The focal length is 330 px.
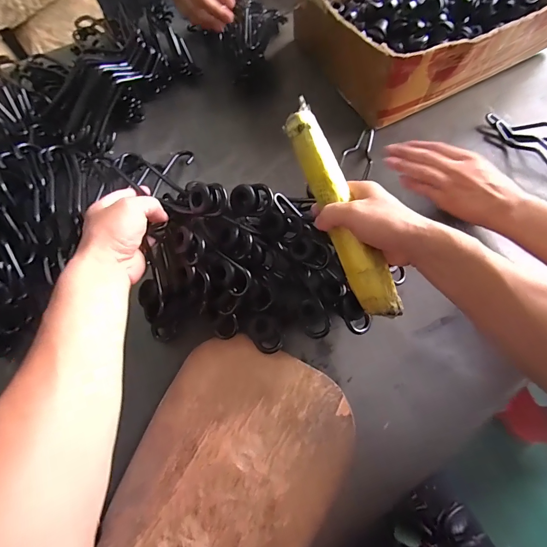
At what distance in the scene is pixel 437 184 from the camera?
421 millimetres

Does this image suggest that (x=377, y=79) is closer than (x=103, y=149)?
Yes

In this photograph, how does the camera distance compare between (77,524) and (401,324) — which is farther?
(401,324)

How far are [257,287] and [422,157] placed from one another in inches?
11.03

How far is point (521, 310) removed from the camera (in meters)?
0.255

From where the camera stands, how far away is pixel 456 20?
52.2cm

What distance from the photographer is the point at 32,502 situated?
0.218 m

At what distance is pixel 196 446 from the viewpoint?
387 millimetres

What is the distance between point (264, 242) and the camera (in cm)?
40.1

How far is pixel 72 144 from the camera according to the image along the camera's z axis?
19.34 inches

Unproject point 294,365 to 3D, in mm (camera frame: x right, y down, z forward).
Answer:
(28, 107, 407)

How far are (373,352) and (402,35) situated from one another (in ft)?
1.614

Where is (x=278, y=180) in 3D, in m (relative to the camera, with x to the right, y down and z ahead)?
(0.011, -0.146, 0.504)

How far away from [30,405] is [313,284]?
0.936 feet

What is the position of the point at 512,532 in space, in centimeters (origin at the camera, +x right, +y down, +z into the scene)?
(66.0, 70.4, 91.7)

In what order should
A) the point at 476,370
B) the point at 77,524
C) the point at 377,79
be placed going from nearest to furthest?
the point at 77,524 < the point at 476,370 < the point at 377,79

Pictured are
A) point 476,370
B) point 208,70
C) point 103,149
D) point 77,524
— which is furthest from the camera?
point 208,70

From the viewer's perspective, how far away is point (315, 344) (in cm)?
41.6

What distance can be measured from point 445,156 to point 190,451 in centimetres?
47.2

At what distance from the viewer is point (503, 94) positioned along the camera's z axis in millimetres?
544

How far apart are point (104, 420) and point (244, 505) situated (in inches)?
6.96

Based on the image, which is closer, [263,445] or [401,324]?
[263,445]

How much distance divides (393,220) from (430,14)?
42.9 cm
